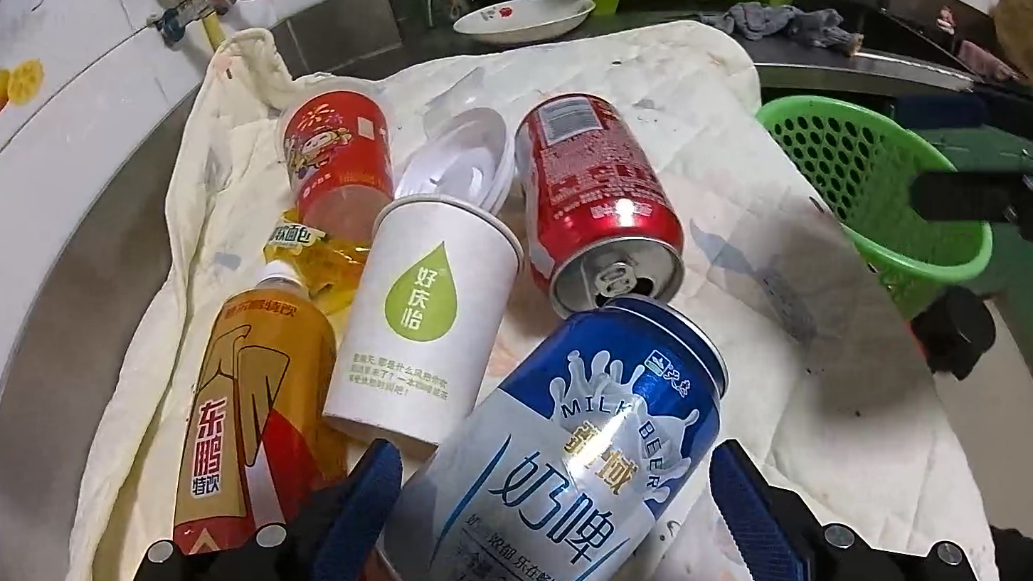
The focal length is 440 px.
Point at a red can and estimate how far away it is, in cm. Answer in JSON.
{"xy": [605, 231], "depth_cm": 14.9}
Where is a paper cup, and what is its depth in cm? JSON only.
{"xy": [443, 263], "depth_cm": 14.5}
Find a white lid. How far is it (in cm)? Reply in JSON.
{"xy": [467, 164], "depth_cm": 24.5}
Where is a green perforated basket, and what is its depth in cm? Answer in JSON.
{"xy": [858, 157], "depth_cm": 40.7}
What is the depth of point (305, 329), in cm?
15.8
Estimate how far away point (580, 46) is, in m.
0.396
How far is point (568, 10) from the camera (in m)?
0.487
